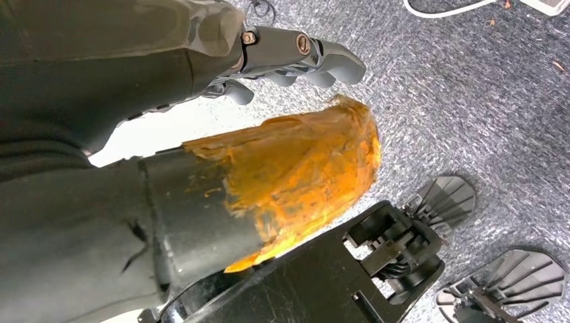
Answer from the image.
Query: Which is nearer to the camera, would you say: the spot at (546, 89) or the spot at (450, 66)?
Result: the spot at (546, 89)
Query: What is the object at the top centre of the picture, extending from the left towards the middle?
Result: It is a dark robotic hand with jointed fingers.
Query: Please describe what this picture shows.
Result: The picture shows a dark robotic hand beside a black cylindrical part with a ragged orange covering on its end, above a speckled grey floor with black equipment resting on it.
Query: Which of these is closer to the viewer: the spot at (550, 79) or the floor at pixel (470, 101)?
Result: the spot at (550, 79)
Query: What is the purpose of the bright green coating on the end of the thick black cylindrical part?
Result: The coating is orange, not green; its purpose is not evident.
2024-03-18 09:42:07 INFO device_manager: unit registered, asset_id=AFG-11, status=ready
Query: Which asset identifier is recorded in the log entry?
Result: AFG-11
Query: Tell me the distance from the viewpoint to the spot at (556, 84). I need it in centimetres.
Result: around 38 centimeters
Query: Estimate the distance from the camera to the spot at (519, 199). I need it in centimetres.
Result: around 43 centimeters
